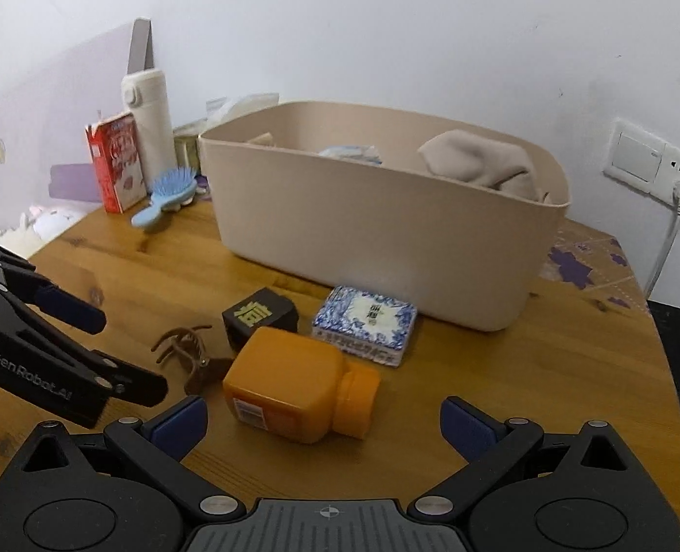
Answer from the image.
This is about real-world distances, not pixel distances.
Straight-line distance, the point at x=551, y=337 to the point at x=136, y=113: 56 centimetres.
The distance between the lens and the point at x=296, y=354 is 20 centimetres.
The image puts the point at x=551, y=337 at a depth of 28 centimetres.
The point at x=487, y=389 is at a depth of 23 centimetres.
Along the optical axis, the point at x=575, y=51 is offset behind the point at x=330, y=301 by 9 centimetres.
The point at x=431, y=9 appears at a camera distance of 41 centimetres.
The estimated depth of the point at x=136, y=113 from the camera is 42 centimetres.
The segment joining the point at x=487, y=389 and the point at x=296, y=354 has a length of 14 centimetres.
